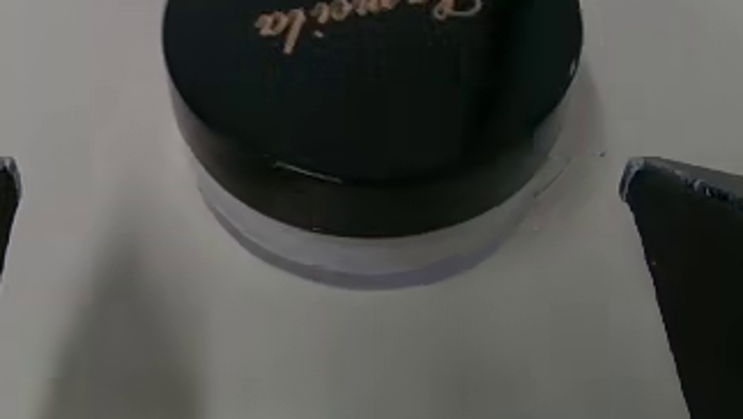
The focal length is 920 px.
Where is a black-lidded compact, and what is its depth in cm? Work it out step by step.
Location: (373, 33)
Endpoints: (171, 80), (573, 80)
Apparent size = 573 - 171 = 402 px
Physical size ≈ 4.8 cm
Depth = focal length · physical size / apparent size = 920 · 4.8 / 402 = 11.0 cm
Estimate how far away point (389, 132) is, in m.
0.105
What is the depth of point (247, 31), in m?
0.114
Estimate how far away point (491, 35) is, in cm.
11.1
